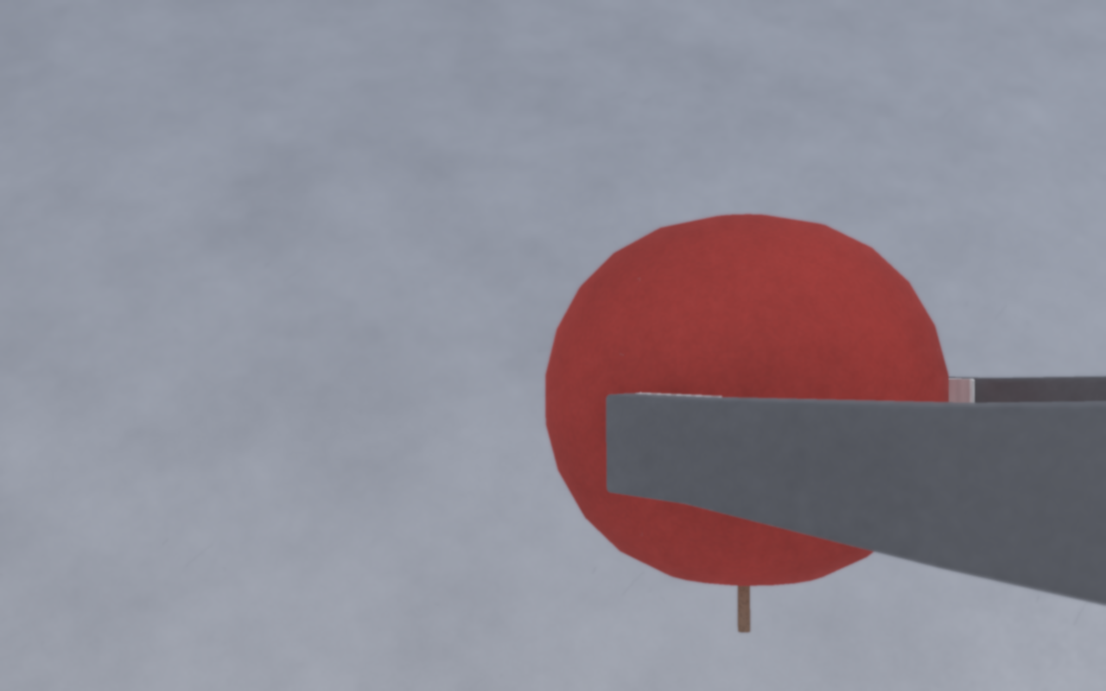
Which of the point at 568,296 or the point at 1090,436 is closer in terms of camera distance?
the point at 1090,436

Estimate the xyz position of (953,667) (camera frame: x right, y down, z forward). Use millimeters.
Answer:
(156, 126, 497)

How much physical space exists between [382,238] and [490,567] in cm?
22.5

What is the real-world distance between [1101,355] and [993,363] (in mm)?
55

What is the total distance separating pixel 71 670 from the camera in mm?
492

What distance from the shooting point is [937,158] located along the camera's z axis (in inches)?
29.21

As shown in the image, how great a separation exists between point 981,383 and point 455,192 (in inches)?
19.13

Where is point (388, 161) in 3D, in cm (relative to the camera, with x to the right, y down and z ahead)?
(-9.5, -10.7, 73.5)

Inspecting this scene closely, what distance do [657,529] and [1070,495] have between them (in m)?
0.098

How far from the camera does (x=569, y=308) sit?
0.248m

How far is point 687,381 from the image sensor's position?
0.710 ft

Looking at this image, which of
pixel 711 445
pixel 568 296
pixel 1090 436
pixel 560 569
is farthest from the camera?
pixel 568 296

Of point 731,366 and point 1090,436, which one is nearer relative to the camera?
point 1090,436

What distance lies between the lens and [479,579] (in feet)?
1.722

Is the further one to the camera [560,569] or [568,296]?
[568,296]

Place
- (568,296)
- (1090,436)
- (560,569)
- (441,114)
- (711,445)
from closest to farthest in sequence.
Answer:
(1090,436) < (711,445) < (560,569) < (568,296) < (441,114)

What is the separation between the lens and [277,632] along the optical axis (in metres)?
0.505

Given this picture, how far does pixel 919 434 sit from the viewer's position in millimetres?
154

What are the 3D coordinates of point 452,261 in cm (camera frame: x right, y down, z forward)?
(-5.3, -4.4, 67.1)

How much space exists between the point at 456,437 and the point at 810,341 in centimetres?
37.8

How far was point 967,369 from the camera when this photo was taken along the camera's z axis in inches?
24.26

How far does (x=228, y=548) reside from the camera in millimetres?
535
